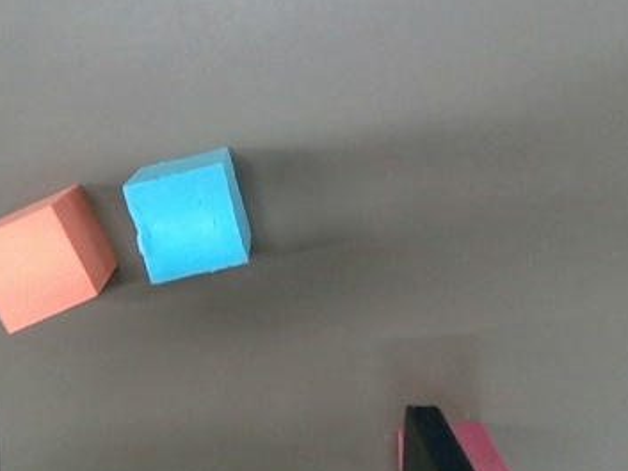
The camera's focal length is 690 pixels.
Input: Please indicate whether the gripper jaws are to the right or left of the orange block located at (40, 258) in the image.
Output: Right
Input: Is it at most 0.3 m in a straight line from the gripper's fingertips to the blue block located at (189, 221)? Answer yes or no.
Output: Yes
Input: Quick check: if the gripper pushes 0.1 m straight ahead, do the fingertips stop short of the orange block located at (40, 258)? Answer yes or no.
Output: Yes
